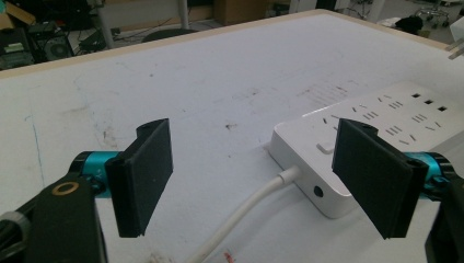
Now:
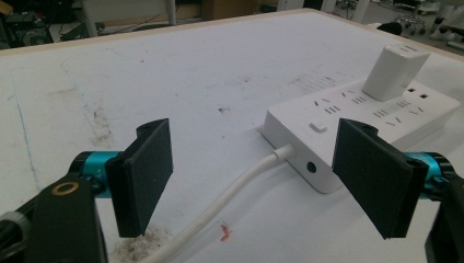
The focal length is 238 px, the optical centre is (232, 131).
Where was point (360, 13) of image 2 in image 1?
[377, 9]
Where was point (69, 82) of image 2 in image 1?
[81, 100]
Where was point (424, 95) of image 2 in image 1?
[442, 108]
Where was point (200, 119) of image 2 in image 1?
[207, 137]
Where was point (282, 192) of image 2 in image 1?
[289, 216]
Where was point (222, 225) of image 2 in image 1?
[226, 253]
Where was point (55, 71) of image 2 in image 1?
[68, 89]
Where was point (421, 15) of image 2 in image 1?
[445, 7]
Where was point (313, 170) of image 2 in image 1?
[320, 194]
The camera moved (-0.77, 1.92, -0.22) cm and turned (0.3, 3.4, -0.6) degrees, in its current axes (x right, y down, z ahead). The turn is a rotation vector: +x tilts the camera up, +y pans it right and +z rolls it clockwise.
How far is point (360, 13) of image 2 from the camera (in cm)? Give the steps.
In image 1: (377, 9)
Lens distortion: small
Without the rotation = (377, 9) rotated by (-0.3, -3.4, 0.6) degrees = (359, 16)
Disparity in y = 16 - 13 = 3 px, too small to triangulate
Estimated depth ~ 206.3 cm
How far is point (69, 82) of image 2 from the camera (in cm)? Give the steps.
In image 1: (81, 100)
Lens distortion: small
Without the rotation = (81, 100) rotated by (-0.3, -3.4, 0.6) degrees = (61, 98)
Disparity in y = 98 - 82 = 16 px
Pixels from centre = 98 - 131 = -33 px
Depth = (focal length * move down - pixels from centre * move ahead) / disparity = (238 * 1.92 - (-33) * (-0.22)) / 16 = (456.96 - 7.26) / 16 = 449.7 / 16 = 28.1 cm
